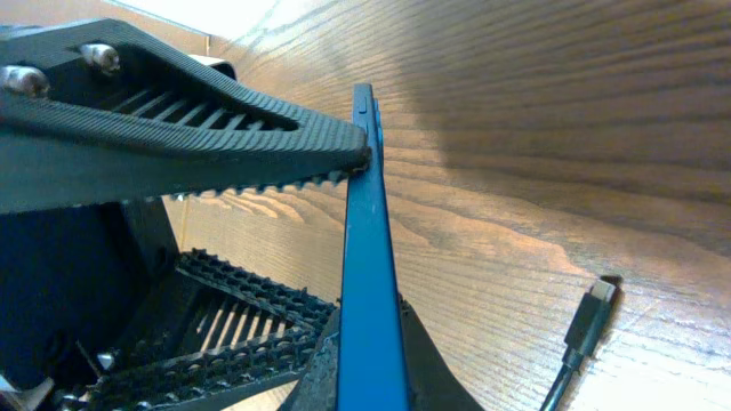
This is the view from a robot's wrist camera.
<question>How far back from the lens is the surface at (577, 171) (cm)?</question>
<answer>about 16.0 cm</answer>
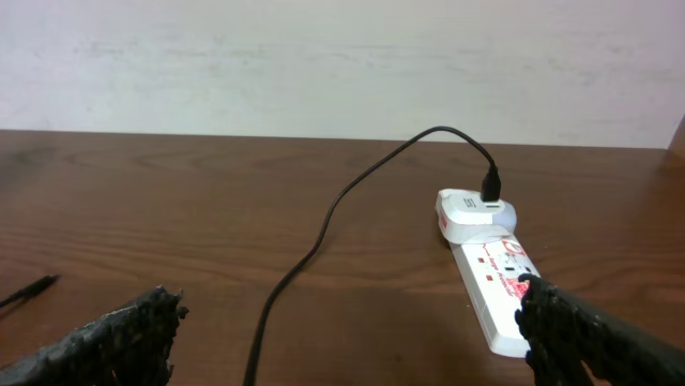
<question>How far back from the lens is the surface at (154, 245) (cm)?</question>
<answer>about 36.9 cm</answer>
